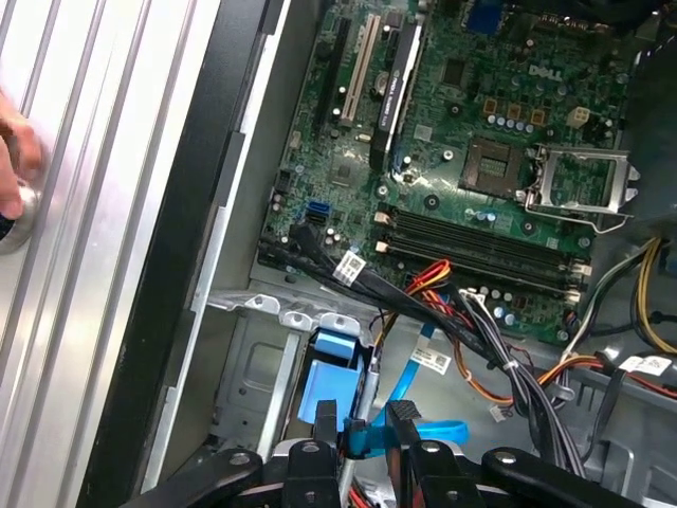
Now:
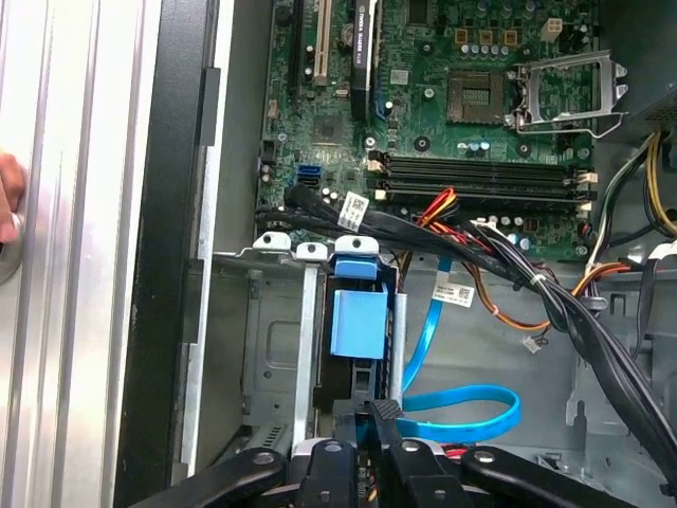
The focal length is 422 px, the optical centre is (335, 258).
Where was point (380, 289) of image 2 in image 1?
[355, 365]
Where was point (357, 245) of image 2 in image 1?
[340, 323]
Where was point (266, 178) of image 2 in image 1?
[276, 207]
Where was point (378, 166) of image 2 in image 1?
[384, 219]
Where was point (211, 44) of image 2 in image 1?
[241, 109]
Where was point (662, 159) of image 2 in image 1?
[659, 262]
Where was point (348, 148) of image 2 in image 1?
[360, 192]
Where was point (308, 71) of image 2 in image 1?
[336, 111]
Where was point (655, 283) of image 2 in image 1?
[619, 393]
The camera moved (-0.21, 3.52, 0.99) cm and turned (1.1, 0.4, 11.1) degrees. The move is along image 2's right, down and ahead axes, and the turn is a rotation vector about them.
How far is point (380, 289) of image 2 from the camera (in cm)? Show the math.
In image 1: (355, 365)
Lens distortion: small
With the camera's turn undone = (355, 365) rotated by (-1.1, -0.4, -11.1) degrees = (373, 368)
Parallax in y = 368 - 289 = 79 px
Pixels from centre = 368 - 258 = 110 px
Depth = (focal length * move down - pixels from centre * move ahead) / parallax = (422 * 3.52 - 110 * 0.99) / 79 = (1485.44 - 108.9) / 79 = 1376.54 / 79 = 17.4 cm
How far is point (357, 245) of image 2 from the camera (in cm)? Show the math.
In image 1: (340, 323)
Lens distortion: small
With the camera's turn undone = (340, 323) rotated by (-1.1, -0.4, -11.1) degrees = (350, 329)
Parallax in y = 329 - 245 = 84 px
Pixels from centre = 329 - 258 = 71 px
Depth = (focal length * move down - pixels from centre * move ahead) / parallax = (422 * 3.52 - 71 * 0.99) / 84 = (1485.44 - 70.29) / 84 = 1415.15 / 84 = 16.8 cm
